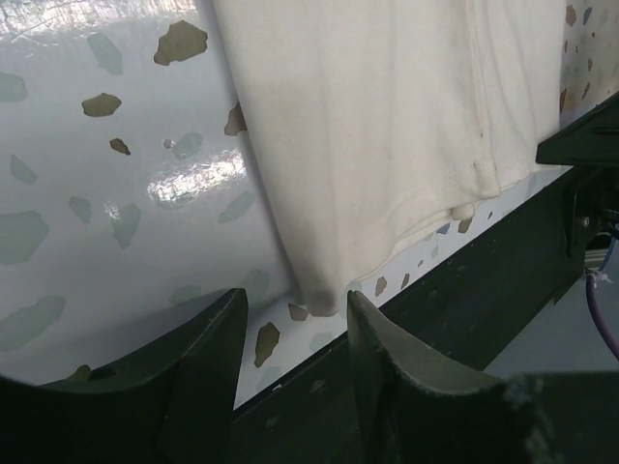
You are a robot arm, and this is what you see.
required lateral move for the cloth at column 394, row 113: right
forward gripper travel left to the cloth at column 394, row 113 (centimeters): 7.7
